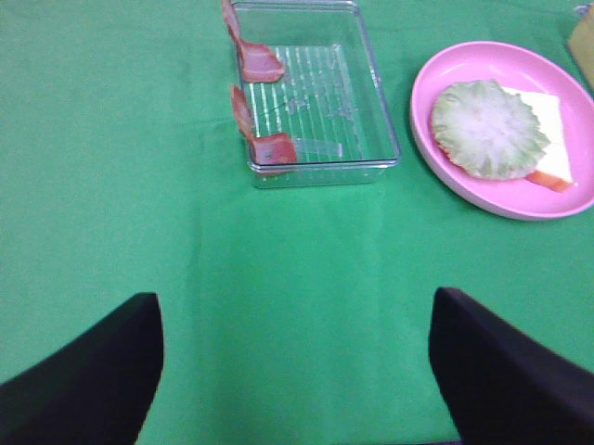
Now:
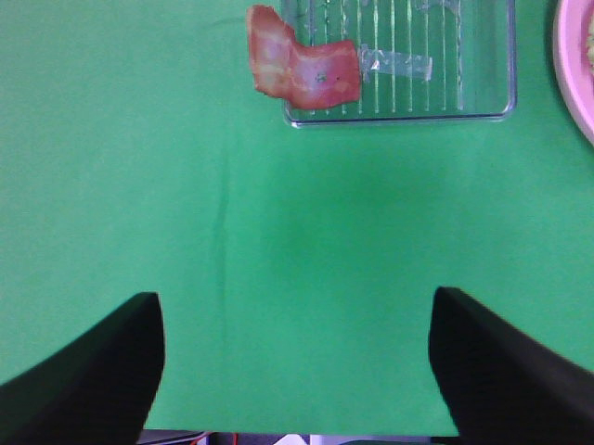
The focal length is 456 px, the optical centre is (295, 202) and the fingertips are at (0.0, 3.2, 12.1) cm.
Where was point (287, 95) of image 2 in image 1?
[252, 145]
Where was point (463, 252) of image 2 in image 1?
[385, 268]
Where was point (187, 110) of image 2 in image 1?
[167, 176]
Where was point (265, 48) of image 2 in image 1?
[241, 111]
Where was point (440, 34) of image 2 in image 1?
[343, 131]
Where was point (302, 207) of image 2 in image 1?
[260, 241]
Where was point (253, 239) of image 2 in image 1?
[223, 266]
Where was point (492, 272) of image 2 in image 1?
[409, 281]
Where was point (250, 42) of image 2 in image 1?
[233, 105]
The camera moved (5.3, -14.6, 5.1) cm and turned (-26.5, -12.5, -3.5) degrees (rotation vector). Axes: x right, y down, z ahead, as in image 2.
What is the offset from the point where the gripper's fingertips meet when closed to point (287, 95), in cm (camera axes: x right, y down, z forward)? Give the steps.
In image 1: (252, 145)
Lens distortion: small
With the camera's turn undone = (252, 145) rotated by (26.5, 12.5, 3.5) degrees = (367, -103)
Shift in y = -103 - 95 = -198 px
Pixels from centre = -103 - 202 = -305 px
Depth = (focal length * move down - pixels from centre * move ahead) / shift = (456 * (-14.6) - (-305) * 5.1) / (-198) = (-6657.6 - (-1555.5)) / (-198) = -5102.1 / (-198) = 25.8 cm
Right of the camera = (x - centre x) * depth / focal length = (287 - 295) * 25.8 / 456 = -0.5 cm
Down from the camera = (y - centre y) * depth / focal length = (95 - 202) * 25.8 / 456 = -6.1 cm
From the fingertips = (right, down, depth) - fingertips = (-0.5, -6.1, 25.8) - (0.0, 3.2, 12.1) = (-0.5, -9.3, 13.7) cm
Between the fingers? no
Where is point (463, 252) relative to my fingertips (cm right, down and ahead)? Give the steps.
In image 1: (385, 268)
Lens distortion: small
With the camera's turn undone = (385, 268) rotated by (26.5, 12.5, 3.5) degrees = (505, 57)
Shift in y = 57 - 252 = -195 px
Pixels from centre = 57 - 202 = -145 px
Depth = (focal length * move down - pixels from centre * move ahead) / shift = (456 * (-14.6) - (-145) * 5.1) / (-195) = (-6657.6 - (-739.5)) / (-195) = -5918.1 / (-195) = 30.3 cm
Right of the camera = (x - centre x) * depth / focal length = (463 - 295) * 30.3 / 456 = 11.2 cm
Down from the camera = (y - centre y) * depth / focal length = (252 - 202) * 30.3 / 456 = 3.3 cm
From the fingertips = (right, down, depth) - fingertips = (11.2, 3.3, 30.3) - (0.0, 3.2, 12.1) = (11.2, 0.1, 18.2) cm
Between the fingers? no
